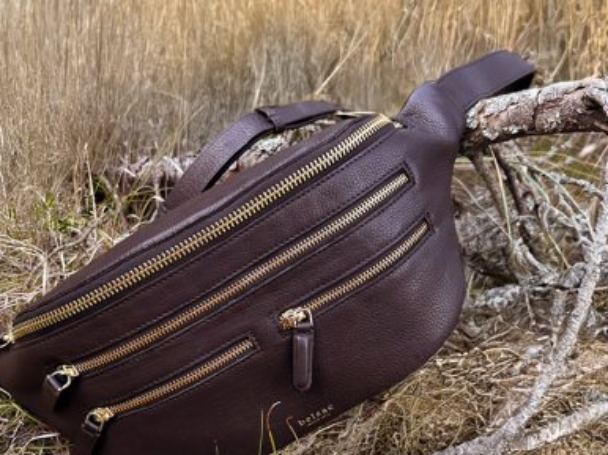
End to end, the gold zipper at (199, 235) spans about 294 millimeters.
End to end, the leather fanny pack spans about 389 millimeters.
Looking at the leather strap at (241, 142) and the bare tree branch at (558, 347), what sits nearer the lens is the bare tree branch.
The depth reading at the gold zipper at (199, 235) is 690 millimeters.
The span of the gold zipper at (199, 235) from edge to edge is 9 millimeters.
